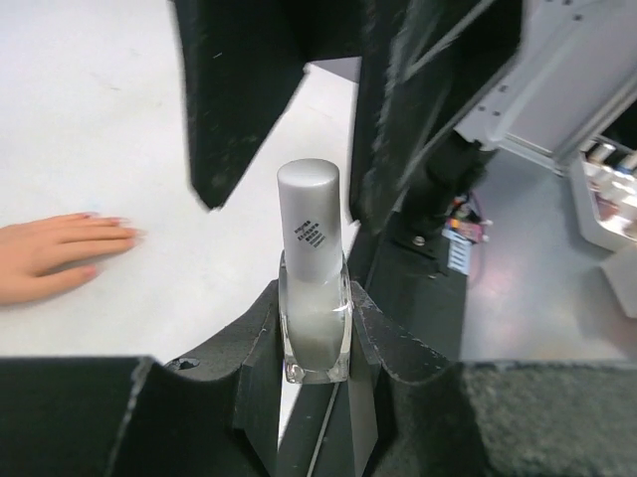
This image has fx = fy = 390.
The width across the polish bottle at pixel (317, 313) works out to 0.021 metres.
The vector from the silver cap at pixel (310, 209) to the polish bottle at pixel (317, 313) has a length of 0.035 metres.
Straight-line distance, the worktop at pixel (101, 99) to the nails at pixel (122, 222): 0.226 metres.
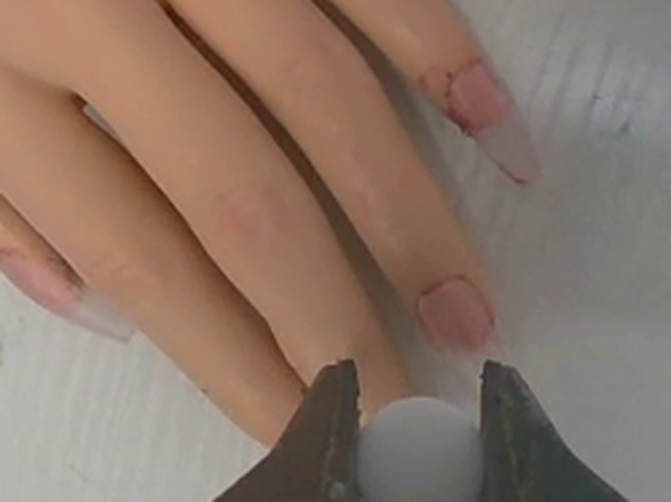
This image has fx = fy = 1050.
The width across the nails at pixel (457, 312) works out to 0.010 metres.
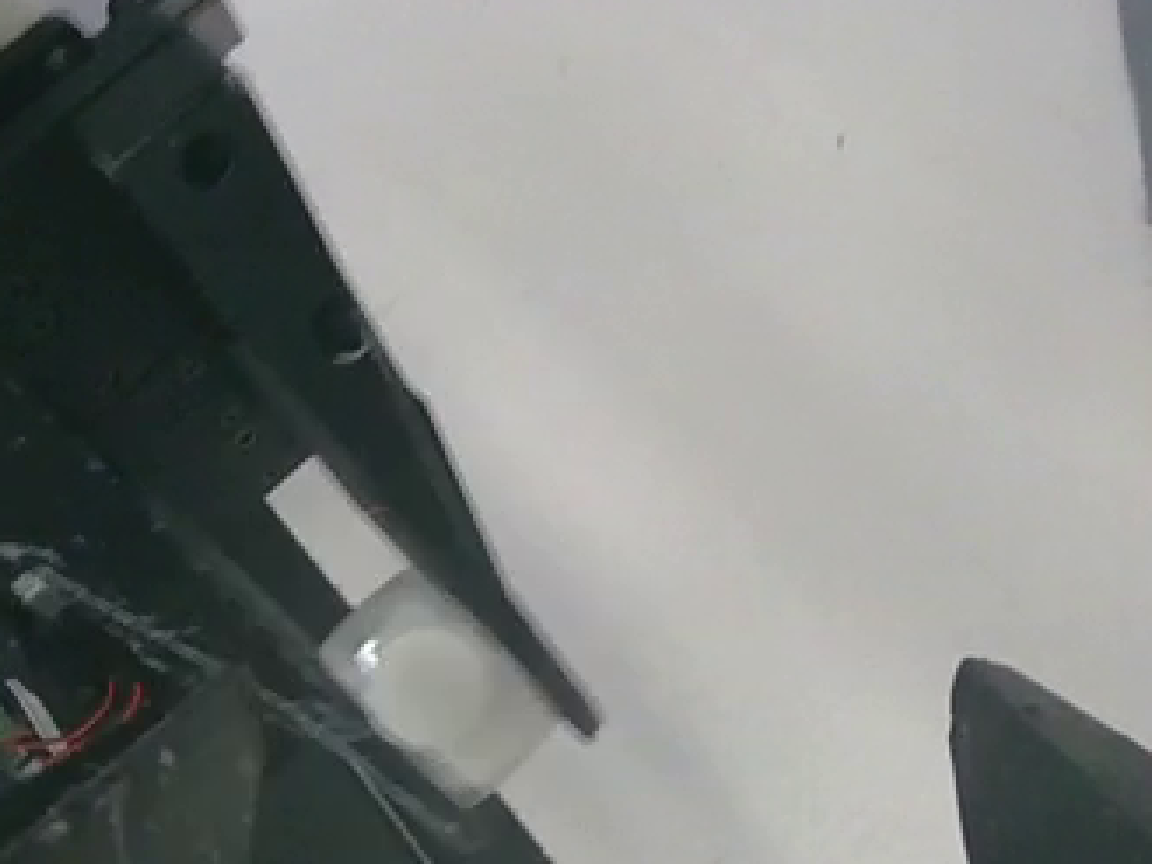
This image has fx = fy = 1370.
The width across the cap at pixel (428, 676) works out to 0.022 metres.
